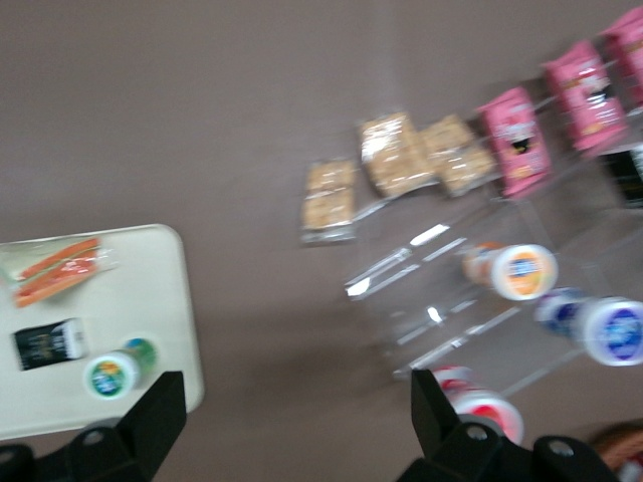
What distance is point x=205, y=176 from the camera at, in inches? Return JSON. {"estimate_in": 21.0}
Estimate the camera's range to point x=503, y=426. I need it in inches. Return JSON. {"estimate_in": 12.5}
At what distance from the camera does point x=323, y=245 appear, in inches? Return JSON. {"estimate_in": 21.2}
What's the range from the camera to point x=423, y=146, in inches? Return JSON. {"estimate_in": 20.0}
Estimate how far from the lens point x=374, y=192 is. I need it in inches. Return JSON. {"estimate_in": 21.1}
